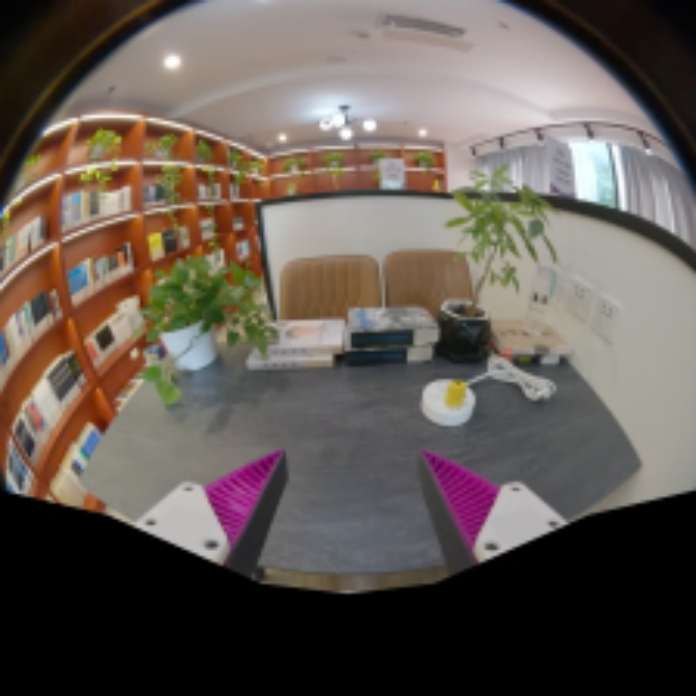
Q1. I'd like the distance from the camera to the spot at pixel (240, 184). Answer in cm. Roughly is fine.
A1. 324 centimeters

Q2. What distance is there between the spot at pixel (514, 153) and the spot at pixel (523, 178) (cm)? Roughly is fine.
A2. 43 centimeters

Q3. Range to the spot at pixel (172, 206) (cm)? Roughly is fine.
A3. 177 centimeters

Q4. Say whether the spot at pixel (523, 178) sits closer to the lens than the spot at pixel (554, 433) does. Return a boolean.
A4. False

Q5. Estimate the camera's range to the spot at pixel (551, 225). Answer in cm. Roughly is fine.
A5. 56 centimeters

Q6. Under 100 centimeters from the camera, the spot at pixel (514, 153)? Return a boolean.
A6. False

